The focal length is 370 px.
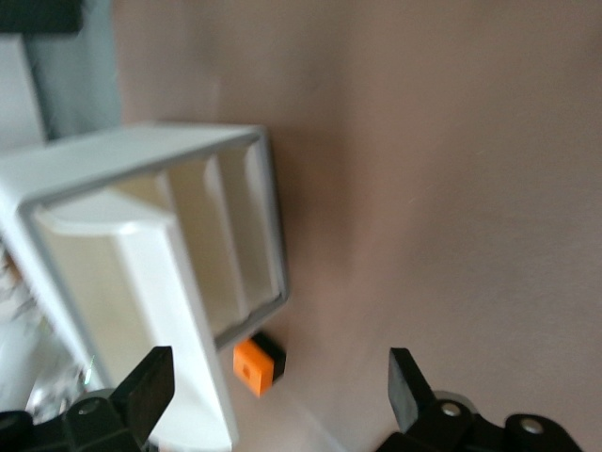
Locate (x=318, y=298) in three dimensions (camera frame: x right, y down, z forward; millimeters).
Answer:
(22, 102, 546)

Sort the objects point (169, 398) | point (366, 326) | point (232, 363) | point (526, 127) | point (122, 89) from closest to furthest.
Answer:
point (169, 398) → point (526, 127) → point (366, 326) → point (122, 89) → point (232, 363)

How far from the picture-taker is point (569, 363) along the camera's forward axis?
1.070ft

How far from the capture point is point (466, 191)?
1.104 ft

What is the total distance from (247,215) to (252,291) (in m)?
0.125

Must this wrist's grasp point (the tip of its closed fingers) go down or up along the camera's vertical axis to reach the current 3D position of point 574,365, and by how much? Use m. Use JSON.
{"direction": "down", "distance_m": 0.060}

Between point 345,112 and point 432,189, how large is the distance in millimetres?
125

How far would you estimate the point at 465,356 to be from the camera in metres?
0.402

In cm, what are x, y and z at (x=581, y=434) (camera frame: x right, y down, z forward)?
(26.2, 19.3, 34.2)

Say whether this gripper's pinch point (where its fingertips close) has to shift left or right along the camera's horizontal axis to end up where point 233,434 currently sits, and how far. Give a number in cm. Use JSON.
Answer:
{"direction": "left", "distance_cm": 6.7}

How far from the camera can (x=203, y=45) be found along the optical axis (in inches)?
20.48

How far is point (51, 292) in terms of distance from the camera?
352mm

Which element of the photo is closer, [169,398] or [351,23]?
[169,398]

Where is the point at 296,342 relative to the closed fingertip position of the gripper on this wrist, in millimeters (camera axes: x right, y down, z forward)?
(-2, 132, 468)

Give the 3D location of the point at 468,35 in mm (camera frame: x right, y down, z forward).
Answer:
(132, -156, 290)

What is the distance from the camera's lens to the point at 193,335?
33.5 centimetres

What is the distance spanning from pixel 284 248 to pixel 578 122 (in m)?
0.390

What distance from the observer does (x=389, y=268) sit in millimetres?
432

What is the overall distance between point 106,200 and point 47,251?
74mm

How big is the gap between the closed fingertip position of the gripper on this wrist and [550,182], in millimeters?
260

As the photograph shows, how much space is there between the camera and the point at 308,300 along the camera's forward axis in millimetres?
565

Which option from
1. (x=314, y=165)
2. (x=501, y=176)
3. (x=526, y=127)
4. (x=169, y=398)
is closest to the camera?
(x=169, y=398)

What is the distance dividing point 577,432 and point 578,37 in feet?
1.135

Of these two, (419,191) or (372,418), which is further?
(372,418)

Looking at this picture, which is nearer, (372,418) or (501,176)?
(501,176)

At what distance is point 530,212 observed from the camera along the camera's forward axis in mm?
305

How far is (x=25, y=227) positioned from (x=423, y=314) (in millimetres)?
408
